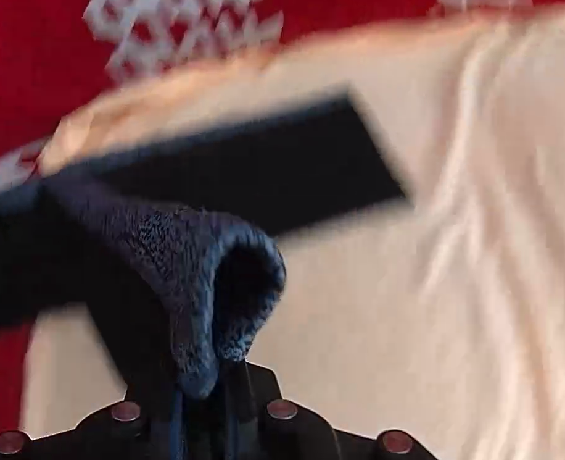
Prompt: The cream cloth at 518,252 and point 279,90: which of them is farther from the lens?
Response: Point 279,90 is farther.

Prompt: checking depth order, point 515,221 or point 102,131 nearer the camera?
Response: It's point 515,221.

